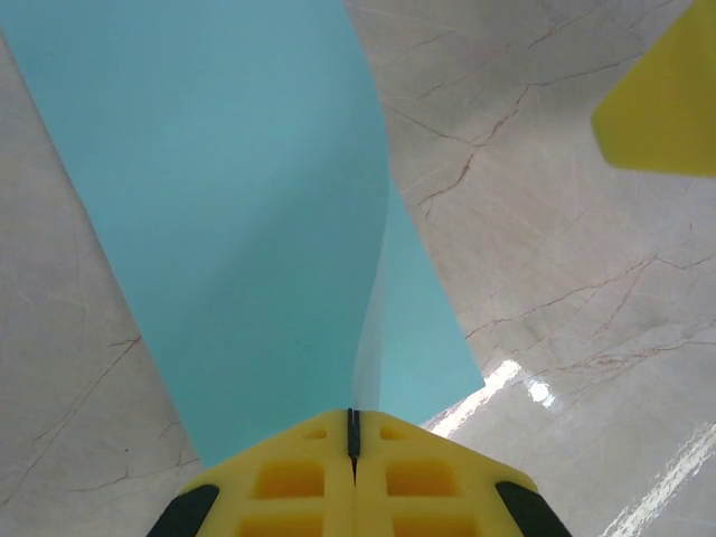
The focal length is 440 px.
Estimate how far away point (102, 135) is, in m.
0.135
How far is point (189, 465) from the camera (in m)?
0.132
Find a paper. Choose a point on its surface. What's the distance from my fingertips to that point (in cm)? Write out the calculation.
Where the fingertips would meet: at (355, 436), depth ≈ 9.3 cm
Paper: at (217, 131), depth ≈ 14.3 cm
Ahead = object depth − fingertip depth = 14.3 − 9.3 = 5.0 cm
Right of the fingertips ≈ -4.5 cm
Down from the fingertips ≈ -8.0 cm
Straight-line distance = √(ahead² + right² + down²) = √(5.0² + (-4.5)² + (-8.0)²) = 10.5 cm
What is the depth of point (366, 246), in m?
0.151
